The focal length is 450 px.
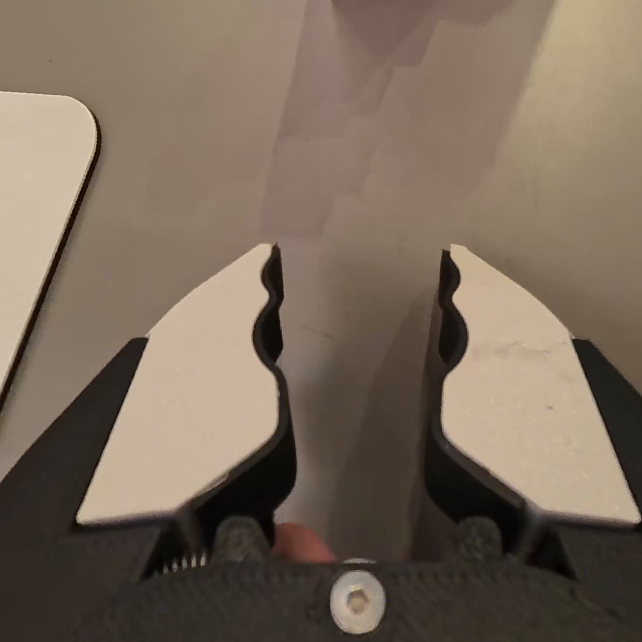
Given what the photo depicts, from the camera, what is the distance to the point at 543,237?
0.14m

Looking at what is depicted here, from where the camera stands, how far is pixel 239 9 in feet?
0.65

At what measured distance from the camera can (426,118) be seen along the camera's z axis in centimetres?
16.0

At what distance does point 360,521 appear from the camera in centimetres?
14.3

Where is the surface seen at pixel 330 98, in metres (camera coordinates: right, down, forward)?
(0.005, -0.089, 0.174)

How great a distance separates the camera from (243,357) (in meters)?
0.09

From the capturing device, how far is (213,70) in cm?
19.6

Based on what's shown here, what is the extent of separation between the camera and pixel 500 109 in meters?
0.15

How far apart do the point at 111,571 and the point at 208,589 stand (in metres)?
0.01

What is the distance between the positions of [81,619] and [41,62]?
26.4 centimetres

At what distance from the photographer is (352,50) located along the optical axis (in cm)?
17.5

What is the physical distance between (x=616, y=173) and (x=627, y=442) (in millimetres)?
106

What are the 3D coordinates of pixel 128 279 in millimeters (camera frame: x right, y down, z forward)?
(-76, -18, 189)

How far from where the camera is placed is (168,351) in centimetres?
9.2

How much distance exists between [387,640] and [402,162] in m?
0.15

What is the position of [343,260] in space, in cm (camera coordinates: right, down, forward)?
(0.9, -2.2, 16.0)
